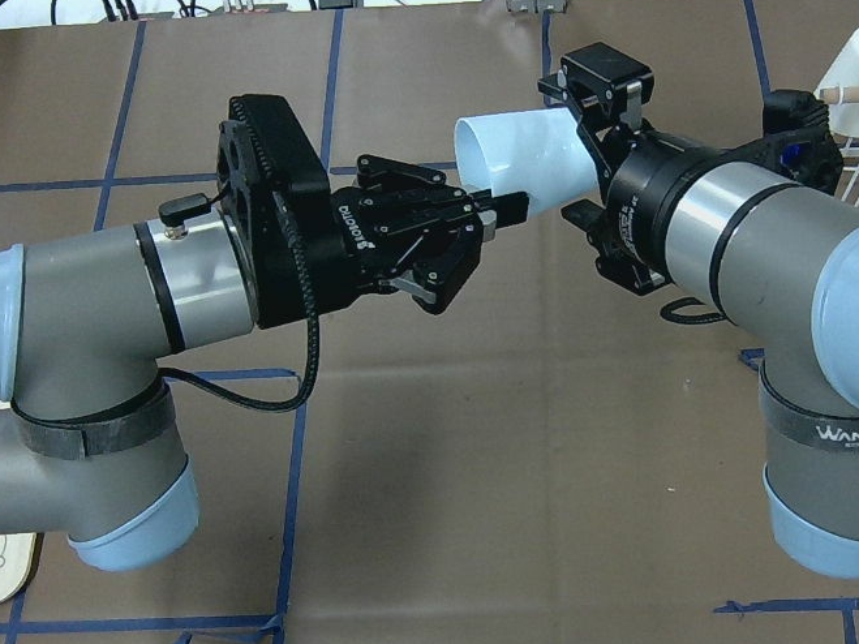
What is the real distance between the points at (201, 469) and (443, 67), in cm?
52.4
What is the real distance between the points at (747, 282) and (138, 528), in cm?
36.7
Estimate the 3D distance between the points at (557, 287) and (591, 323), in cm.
5.3
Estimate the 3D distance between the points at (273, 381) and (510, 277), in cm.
25.7
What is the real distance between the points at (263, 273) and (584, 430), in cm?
42.0
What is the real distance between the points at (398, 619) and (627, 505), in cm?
22.7
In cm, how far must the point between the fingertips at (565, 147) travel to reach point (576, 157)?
2.1
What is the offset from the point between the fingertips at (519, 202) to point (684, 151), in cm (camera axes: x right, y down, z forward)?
9.0, -0.6, -11.0
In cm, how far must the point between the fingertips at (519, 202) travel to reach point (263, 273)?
17.8
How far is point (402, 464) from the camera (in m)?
0.85
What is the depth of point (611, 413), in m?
0.86
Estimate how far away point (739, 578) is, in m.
0.79
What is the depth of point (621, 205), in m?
0.50
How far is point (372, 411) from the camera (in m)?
0.87
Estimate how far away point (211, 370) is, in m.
0.90
